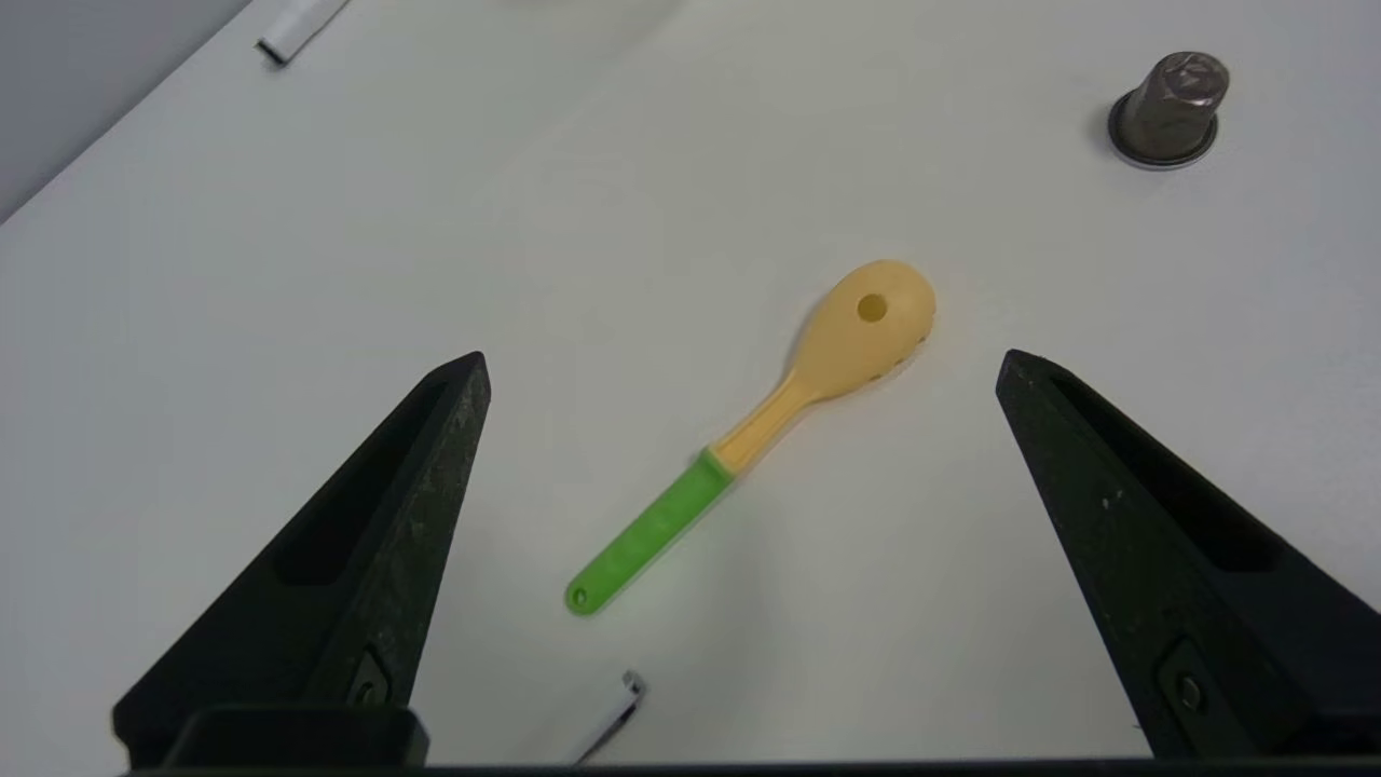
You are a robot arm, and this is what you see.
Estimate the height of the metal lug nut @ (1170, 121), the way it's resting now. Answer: 2.9 centimeters.
